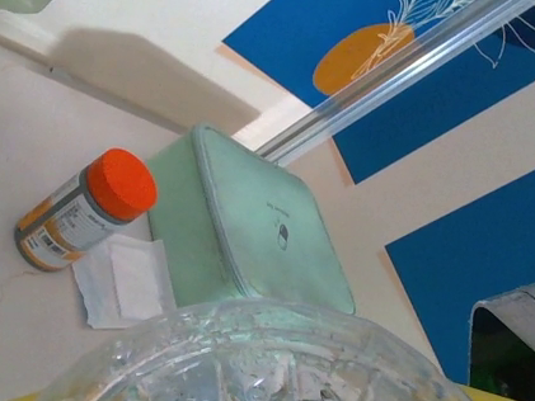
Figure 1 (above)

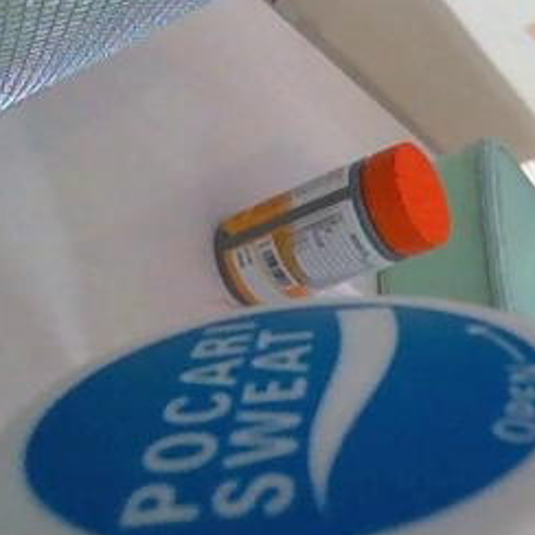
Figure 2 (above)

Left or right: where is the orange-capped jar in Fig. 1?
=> left
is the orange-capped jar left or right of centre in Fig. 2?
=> right
